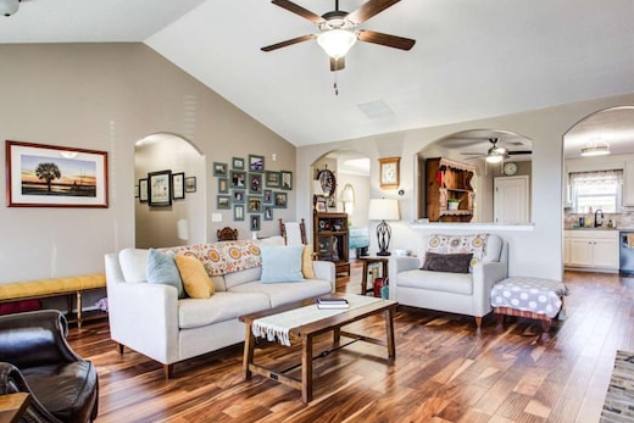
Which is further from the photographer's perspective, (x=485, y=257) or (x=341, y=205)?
(x=341, y=205)

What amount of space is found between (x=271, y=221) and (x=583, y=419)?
5.15m

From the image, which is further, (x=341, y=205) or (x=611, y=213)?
(x=341, y=205)

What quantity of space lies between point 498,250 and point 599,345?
1.47 metres

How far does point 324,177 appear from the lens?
7978 millimetres

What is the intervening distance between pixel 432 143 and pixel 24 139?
488cm

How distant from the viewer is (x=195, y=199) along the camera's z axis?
614 cm

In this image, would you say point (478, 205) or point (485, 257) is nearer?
point (485, 257)

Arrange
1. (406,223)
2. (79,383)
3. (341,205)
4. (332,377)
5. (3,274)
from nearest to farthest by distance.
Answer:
1. (79,383)
2. (332,377)
3. (3,274)
4. (406,223)
5. (341,205)

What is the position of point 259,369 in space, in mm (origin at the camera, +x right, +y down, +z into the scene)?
(-392, 1070, 2723)

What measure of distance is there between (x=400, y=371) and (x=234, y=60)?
4.12m

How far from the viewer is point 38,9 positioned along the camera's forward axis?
3454 mm

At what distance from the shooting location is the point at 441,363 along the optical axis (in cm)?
309

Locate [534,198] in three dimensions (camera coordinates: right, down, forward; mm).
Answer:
(2546, -153, 4849)

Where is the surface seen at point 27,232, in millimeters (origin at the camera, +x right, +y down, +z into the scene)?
(-3048, 220, 4261)

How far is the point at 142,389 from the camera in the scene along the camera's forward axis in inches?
104

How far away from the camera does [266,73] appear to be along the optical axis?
530 centimetres

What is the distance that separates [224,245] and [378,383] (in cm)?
198

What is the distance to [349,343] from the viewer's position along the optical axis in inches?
131

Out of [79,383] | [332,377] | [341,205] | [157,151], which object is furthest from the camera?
[341,205]

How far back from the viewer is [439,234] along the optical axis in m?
5.31

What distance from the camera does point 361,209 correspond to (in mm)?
11295

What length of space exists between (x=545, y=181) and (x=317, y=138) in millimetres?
3396
